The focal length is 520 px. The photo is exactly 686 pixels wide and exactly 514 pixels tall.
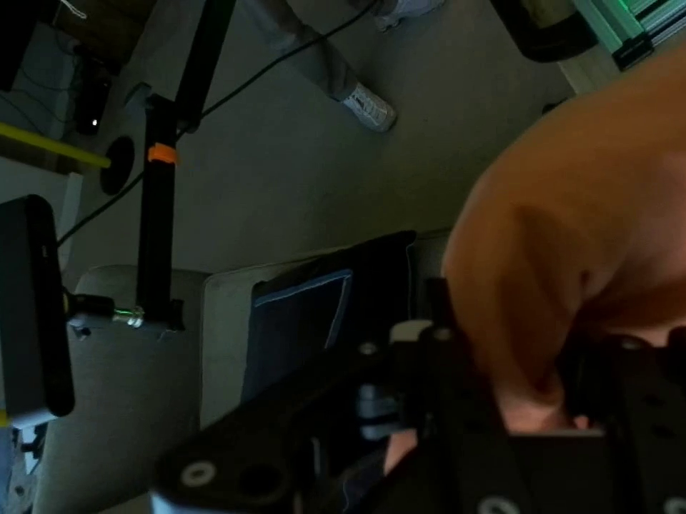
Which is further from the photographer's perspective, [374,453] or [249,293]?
[249,293]

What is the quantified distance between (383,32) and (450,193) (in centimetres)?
74.3

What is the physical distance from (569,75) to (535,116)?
2.850 feet

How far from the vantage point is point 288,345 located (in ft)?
3.18

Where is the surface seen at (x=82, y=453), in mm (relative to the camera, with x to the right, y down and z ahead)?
(-614, 465, 1263)

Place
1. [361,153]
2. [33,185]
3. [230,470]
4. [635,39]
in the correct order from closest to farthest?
[230,470] → [635,39] → [361,153] → [33,185]

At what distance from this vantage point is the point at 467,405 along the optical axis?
9.3cm

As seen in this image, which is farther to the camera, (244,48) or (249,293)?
(244,48)

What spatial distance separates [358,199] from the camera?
1797mm

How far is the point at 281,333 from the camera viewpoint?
995mm

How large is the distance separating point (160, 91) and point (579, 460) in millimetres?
3312

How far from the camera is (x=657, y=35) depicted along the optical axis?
1.761 ft

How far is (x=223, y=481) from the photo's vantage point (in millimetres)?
83

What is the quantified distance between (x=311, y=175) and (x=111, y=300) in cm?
156.9

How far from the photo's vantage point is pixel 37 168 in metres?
3.40

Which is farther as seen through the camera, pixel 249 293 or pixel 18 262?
pixel 249 293

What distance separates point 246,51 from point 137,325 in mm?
2292

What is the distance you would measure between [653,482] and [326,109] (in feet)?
6.68

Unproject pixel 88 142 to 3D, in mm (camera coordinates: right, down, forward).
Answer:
(-1702, -771, 3597)

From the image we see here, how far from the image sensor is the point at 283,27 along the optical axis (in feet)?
4.79

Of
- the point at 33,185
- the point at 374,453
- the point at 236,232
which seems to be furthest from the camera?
the point at 33,185

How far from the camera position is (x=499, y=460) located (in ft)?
0.25

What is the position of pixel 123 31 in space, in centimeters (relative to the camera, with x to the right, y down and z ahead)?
(-139.2, -143.8, 340.6)
